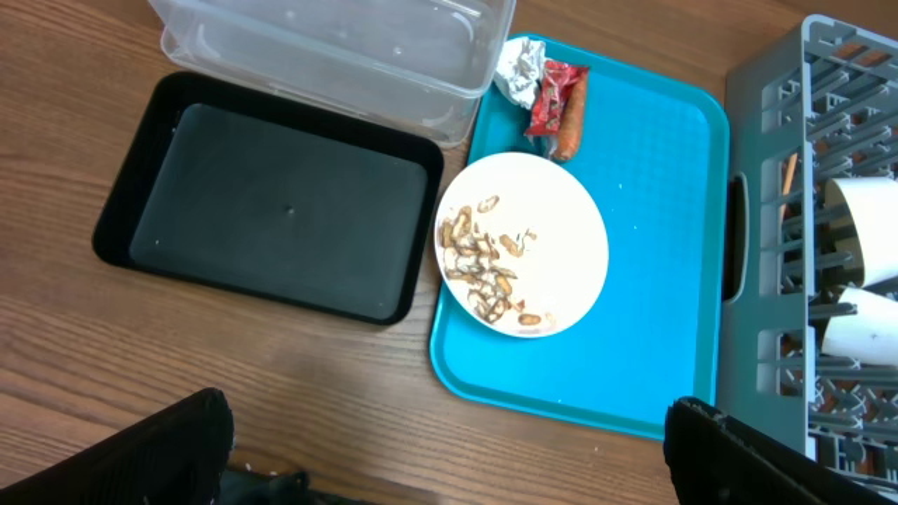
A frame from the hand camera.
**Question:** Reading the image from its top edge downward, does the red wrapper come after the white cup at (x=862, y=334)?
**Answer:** no

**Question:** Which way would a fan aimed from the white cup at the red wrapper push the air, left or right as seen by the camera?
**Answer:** left

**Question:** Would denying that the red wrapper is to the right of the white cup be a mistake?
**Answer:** no

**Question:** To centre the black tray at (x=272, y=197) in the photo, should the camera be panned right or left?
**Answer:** left

